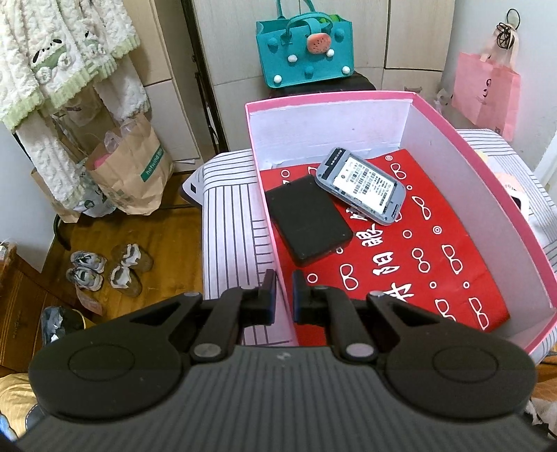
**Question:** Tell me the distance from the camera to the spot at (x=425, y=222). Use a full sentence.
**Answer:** The z-distance from the camera to the spot at (x=425, y=222) is 24.9 cm.

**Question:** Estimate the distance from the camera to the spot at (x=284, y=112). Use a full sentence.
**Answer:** The photo places the spot at (x=284, y=112) at a depth of 26.8 cm.

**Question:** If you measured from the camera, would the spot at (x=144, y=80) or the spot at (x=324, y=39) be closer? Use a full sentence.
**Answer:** Between the spot at (x=144, y=80) and the spot at (x=324, y=39), the one more in the foreground is the spot at (x=324, y=39).

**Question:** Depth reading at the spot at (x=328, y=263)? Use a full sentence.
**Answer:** The spot at (x=328, y=263) appears at a camera distance of 24.5 cm.

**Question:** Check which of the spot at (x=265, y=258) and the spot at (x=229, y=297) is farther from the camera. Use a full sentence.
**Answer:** Out of the spot at (x=265, y=258) and the spot at (x=229, y=297), the one further from the camera is the spot at (x=265, y=258).

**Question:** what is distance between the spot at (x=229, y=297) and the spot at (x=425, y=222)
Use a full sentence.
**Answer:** The real-world distance between the spot at (x=229, y=297) and the spot at (x=425, y=222) is approximately 23.7 cm.

